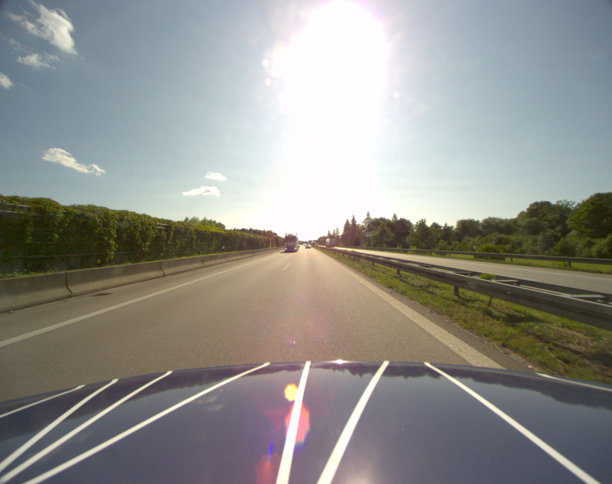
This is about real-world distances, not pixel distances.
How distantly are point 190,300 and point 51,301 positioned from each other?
13.7 ft

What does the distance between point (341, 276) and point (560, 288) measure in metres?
8.11

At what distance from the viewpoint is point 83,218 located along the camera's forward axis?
10051 mm

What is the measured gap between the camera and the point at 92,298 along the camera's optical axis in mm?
8212

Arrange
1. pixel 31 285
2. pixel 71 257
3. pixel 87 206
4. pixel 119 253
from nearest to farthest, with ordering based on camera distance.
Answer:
1. pixel 31 285
2. pixel 71 257
3. pixel 87 206
4. pixel 119 253

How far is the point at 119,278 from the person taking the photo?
32.5ft

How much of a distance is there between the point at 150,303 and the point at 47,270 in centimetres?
551

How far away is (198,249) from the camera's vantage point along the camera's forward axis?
20.6 meters

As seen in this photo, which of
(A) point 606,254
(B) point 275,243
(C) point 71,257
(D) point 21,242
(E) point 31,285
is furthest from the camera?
(B) point 275,243

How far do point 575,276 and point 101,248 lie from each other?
2384cm

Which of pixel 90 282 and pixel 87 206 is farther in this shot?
pixel 87 206

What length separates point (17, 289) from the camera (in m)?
6.47

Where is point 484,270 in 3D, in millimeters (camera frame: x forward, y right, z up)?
(13683, 10738, -1722)

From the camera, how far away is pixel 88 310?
6532 mm

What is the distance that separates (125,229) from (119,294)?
16.4 ft

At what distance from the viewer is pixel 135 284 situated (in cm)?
1058

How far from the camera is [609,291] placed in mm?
7637

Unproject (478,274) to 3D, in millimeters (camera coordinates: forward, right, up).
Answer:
(11745, 8867, -1682)

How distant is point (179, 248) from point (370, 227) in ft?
215

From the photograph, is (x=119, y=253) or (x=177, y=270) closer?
(x=119, y=253)

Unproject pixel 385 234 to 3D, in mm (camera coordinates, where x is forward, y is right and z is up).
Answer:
(56722, 19581, 1763)

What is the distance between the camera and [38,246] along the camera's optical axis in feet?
27.8
